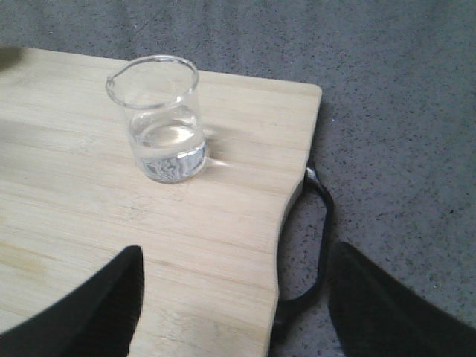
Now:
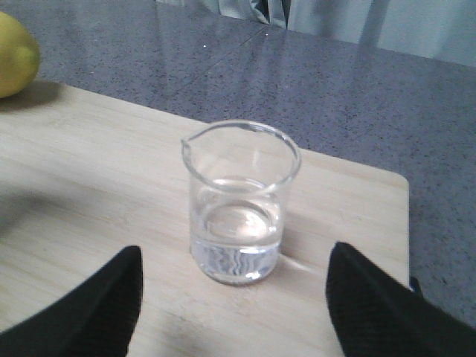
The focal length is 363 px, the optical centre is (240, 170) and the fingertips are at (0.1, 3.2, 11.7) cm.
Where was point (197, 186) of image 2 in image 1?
[129, 114]
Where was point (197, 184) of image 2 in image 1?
[129, 113]
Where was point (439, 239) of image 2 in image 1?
[347, 132]
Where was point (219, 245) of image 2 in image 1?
[155, 155]
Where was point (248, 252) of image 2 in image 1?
[177, 157]
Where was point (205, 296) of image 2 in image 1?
[150, 192]
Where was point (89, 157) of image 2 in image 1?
[53, 106]
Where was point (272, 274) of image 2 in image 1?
[200, 172]
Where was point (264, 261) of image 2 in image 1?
[192, 162]
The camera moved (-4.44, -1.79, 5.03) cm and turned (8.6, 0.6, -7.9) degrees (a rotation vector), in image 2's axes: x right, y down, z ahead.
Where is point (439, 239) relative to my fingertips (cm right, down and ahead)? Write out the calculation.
Same point in image 1: (347, 132)
Lens distortion: small
With the camera's turn undone = (347, 132) rotated by (-8.6, -0.6, 7.9) degrees = (343, 201)
Disparity in x = 343 − 439 = -96 px
Pixels from centre = 343 − 240 = 103 px
Depth = (focal length × move right − pixels from centre × move ahead) ÷ disparity = (363 × (-4.44) − 103 × 5.03) ÷ (-96) = (-1611.72 − 518.09) ÷ (-96) = -2129.81 ÷ (-96) = 22.2 cm
Right of the camera ≈ 12.0 cm
Down from the camera ≈ 4.1 cm
Offset = (right, down, depth) − fingertips = (12.0, 4.1, 22.2) − (0.1, 3.2, 11.7) = (11.9, 0.9, 10.5) cm
Between the fingers? no
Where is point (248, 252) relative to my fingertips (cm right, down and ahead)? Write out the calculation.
Same point in image 1: (177, 157)
Lens distortion: small
With the camera's turn undone = (177, 157) rotated by (-8.6, -0.6, 7.9) degrees = (171, 203)
Disparity in x = 171 − 248 = -77 px
Pixels from centre = 171 − 240 = -69 px
Depth = (focal length × move right − pixels from centre × move ahead) ÷ disparity = (363 × (-4.44) − (-69) × 5.03) ÷ (-77) = (-1611.72 − (-347.07)) ÷ (-77) = -1264.65 ÷ (-77) = 16.4 cm
Right of the camera = (x − centre x) × depth ÷ focal length = (248 − 240) × 16.4 ÷ 363 = 0.4 cm
Down from the camera = (y − centre y) × depth ÷ focal length = (252 − 170) × 16.4 ÷ 363 = 3.7 cm
Offset = (right, down, depth) − fingertips = (0.4, 3.7, 16.4) − (0.1, 3.2, 11.7) = (0.3, 0.5, 4.7) cm
Between the fingers? no
